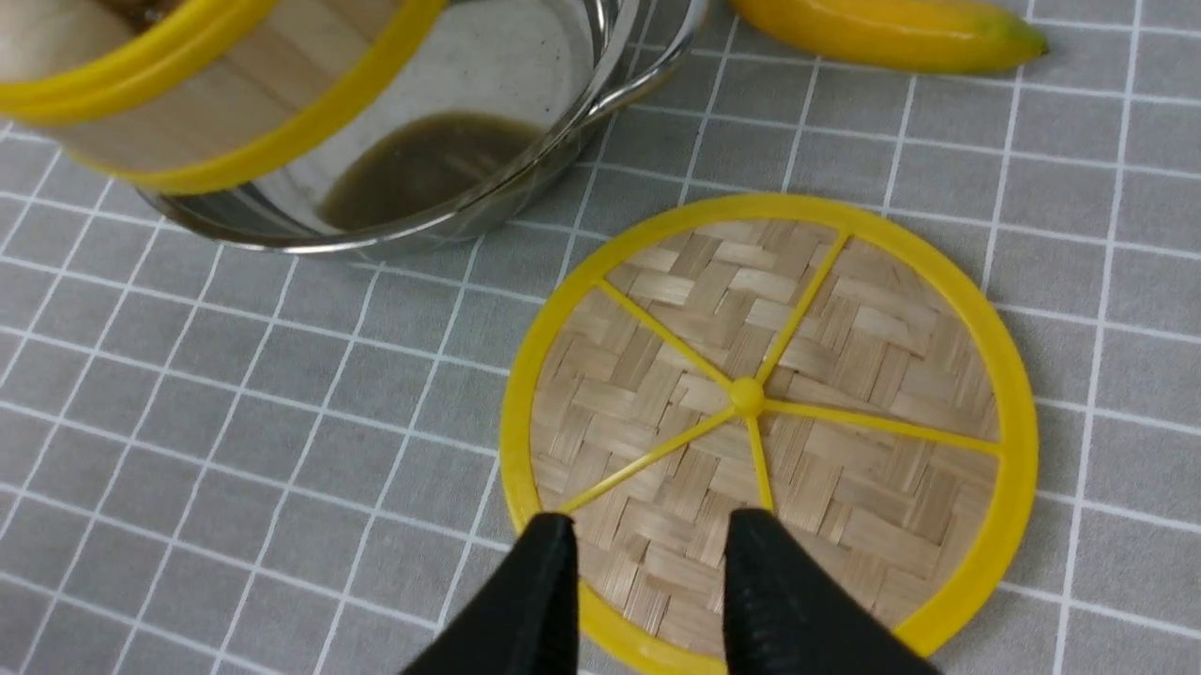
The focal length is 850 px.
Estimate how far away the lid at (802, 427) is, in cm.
35.7
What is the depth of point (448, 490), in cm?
40.4
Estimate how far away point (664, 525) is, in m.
0.35
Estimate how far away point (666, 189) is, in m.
0.44
